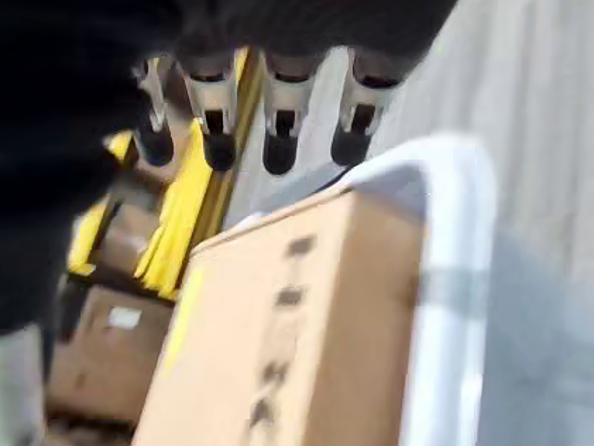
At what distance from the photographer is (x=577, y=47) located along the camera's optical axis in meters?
0.804

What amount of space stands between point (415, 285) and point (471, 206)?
0.189 ft

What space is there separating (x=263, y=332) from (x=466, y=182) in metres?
0.162

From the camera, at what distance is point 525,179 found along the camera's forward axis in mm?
780

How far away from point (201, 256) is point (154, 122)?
316 millimetres

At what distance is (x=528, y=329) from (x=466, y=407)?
94 mm

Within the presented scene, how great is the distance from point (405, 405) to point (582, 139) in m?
0.631

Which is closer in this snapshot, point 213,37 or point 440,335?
point 213,37

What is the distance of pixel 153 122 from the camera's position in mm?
207

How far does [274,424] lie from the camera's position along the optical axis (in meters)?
0.263

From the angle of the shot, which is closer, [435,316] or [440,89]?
[435,316]

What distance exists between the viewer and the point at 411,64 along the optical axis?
12.6cm

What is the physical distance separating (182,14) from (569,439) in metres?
0.376

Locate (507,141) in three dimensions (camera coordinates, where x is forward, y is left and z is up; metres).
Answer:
(0.837, -0.354, 0.138)

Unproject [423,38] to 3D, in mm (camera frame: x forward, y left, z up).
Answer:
(109, -28, 42)

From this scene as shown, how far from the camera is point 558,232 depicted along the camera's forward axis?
27.77 inches

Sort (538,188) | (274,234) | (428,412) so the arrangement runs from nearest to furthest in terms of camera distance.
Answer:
1. (428,412)
2. (274,234)
3. (538,188)

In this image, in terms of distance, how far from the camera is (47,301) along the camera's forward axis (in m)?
0.114

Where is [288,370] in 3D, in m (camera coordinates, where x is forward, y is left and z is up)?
(0.269, 0.005, -0.089)

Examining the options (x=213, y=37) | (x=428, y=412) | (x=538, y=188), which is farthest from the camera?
(x=538, y=188)

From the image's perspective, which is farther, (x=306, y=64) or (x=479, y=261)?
(x=479, y=261)

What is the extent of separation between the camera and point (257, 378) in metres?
0.296

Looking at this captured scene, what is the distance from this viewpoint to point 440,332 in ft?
0.860
